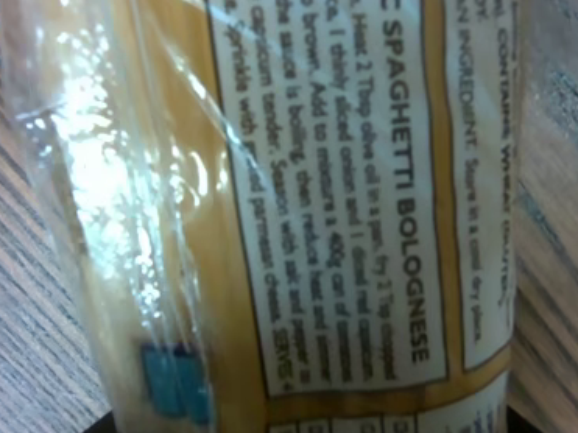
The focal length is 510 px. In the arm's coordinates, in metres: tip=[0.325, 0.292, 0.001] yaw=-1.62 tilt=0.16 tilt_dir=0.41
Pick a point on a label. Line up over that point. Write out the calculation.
Label: pixel (313, 5)
Where the gripper would land: (323, 382)
Gap right in the picture ≈ 0.002 m
Gap up in the picture ≈ 0.067 m
Picture right, in the arm's axes = (cos(yaw), sin(yaw)) = (cos(-1.62), sin(-1.62)) = (-0.049, -0.999)
Picture up, in the arm's axes = (-sin(yaw), cos(yaw)) = (0.999, -0.049)
Move = gap right * picture right + gap up * picture up = 0.002 * (-0.049, -0.999) + 0.067 * (0.999, -0.049) = (0.067, -0.005) m
Goal = tip + move = (0.325, 0.292) + (0.067, -0.005) = (0.392, 0.287) m
Distance to move = sqrt(0.067^2 + (-0.005)^2) = 0.067 m
Lined up before the move (within 0.02 m)? 0.067 >= 0.02, so no
